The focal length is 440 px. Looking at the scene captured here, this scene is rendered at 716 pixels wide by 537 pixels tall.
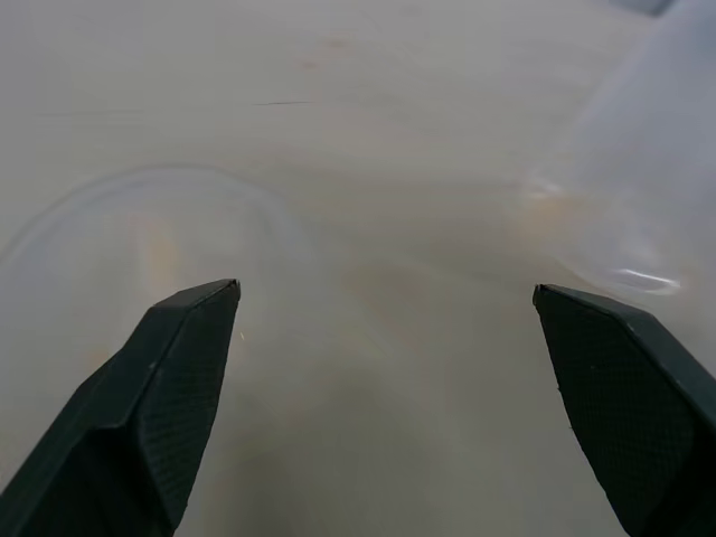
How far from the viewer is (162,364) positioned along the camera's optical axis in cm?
6.3

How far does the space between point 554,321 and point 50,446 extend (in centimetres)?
9.0

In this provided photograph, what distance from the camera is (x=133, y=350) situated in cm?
6.4

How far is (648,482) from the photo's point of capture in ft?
0.208

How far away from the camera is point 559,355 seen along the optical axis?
91mm

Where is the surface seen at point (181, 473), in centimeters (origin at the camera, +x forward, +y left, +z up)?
(6.7, 2.7, -3.1)

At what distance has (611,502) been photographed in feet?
0.234

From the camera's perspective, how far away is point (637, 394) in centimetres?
6.6

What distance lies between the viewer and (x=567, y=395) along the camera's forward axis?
0.284 feet

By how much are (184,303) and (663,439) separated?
76mm

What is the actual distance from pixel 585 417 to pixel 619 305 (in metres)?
0.021

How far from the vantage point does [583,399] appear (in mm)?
80

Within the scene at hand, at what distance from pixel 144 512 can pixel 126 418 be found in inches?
0.66

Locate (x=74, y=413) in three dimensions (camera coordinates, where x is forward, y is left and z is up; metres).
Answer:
(0.057, 0.037, -0.019)

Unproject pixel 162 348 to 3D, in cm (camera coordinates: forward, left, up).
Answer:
(6.4, 2.9, -1.1)

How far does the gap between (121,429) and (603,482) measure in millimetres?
75

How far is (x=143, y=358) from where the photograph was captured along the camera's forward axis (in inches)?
2.48
